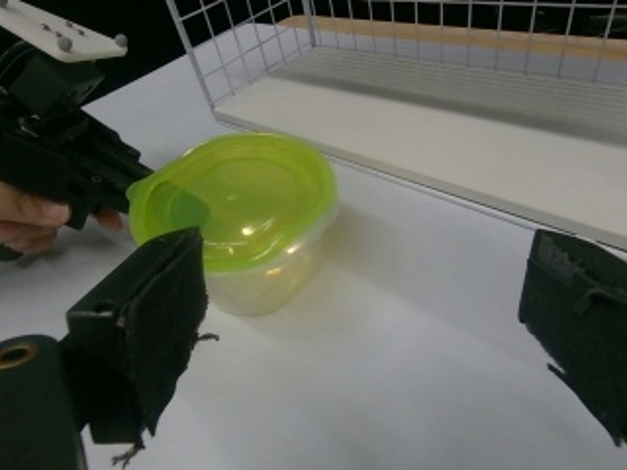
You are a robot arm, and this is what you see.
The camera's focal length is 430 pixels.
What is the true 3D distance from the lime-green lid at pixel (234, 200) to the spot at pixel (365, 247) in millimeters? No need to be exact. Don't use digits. Eighty-four millimetres.
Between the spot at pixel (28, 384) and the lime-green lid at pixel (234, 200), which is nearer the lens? The spot at pixel (28, 384).
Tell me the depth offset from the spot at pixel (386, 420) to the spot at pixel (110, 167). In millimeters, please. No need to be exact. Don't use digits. Ninety-two millimetres.
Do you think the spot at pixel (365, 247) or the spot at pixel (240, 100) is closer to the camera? The spot at pixel (365, 247).
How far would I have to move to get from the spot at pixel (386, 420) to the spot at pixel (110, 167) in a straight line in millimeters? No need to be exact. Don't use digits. Two hundred twenty-four millimetres.
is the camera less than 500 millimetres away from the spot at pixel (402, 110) Yes.
